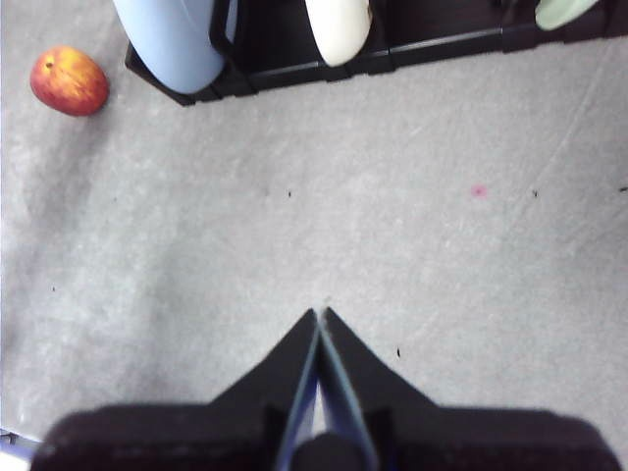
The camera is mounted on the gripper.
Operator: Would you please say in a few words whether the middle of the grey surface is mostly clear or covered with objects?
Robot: Mostly clear
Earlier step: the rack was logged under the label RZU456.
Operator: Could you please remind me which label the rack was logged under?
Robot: The rack was logged under the label RZU456.
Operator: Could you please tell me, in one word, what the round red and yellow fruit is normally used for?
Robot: Eating
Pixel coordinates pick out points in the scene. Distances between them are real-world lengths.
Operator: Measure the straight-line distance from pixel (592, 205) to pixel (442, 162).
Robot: Around 10.7cm
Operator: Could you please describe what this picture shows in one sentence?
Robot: A gripper is seen over a grey, speckled surface, with a round red and yellow fruit at the upper left and a black rack holding pale blue, cream and green items along the top.
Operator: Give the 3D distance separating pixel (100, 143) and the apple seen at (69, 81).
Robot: Around 7.2cm
